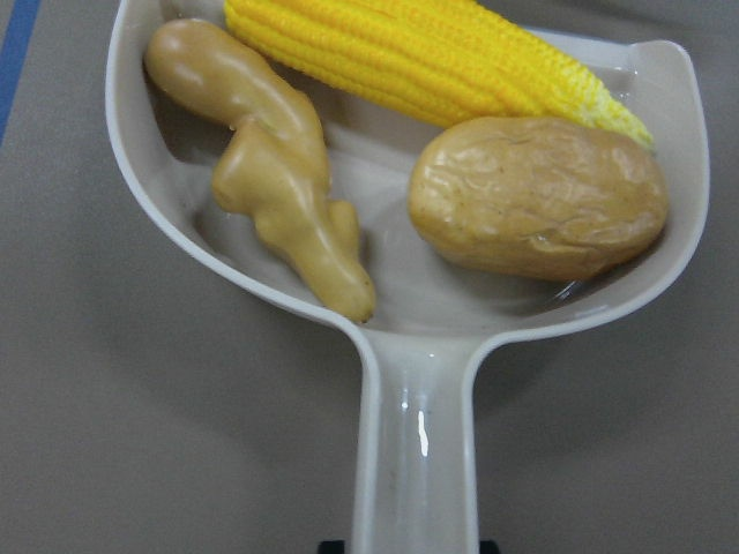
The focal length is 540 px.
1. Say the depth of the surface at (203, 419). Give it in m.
0.203
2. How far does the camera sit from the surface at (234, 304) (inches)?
8.4
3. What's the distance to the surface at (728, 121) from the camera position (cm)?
26.4
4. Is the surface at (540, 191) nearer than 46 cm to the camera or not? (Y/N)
Y
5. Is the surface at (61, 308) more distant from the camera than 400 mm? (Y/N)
N
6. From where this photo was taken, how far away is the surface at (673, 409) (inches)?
8.9
